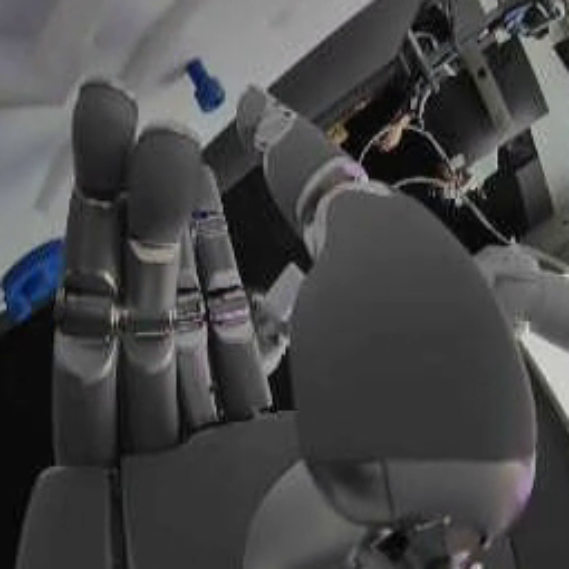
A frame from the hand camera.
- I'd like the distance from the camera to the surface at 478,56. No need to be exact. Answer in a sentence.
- The surface at 478,56 appears at a camera distance of 92 centimeters.
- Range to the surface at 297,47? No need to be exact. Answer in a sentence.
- In camera coordinates, the surface at 297,47 has a depth of 19 centimeters.
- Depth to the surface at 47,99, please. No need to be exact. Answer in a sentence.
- The surface at 47,99 lies at roughly 8 centimeters from the camera.
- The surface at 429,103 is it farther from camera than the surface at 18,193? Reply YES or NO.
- YES
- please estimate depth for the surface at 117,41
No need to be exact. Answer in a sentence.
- The range from the camera to the surface at 117,41 is 8 centimeters.
